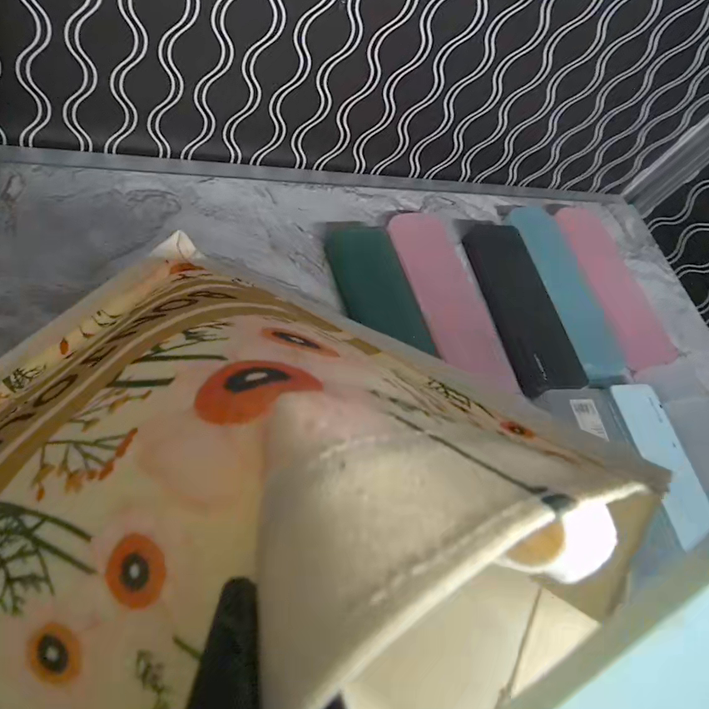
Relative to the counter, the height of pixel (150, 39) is 116mm.
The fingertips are 325mm off the counter.
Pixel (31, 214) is 0mm above the counter.
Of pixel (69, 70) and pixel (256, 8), pixel (256, 8) is higher.
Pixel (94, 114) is 33mm above the counter.
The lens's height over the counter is 427mm.
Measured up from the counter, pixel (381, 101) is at 88mm.
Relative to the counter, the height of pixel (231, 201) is 0mm.
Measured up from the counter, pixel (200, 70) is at 94mm.
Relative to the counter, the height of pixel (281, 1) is 170mm.
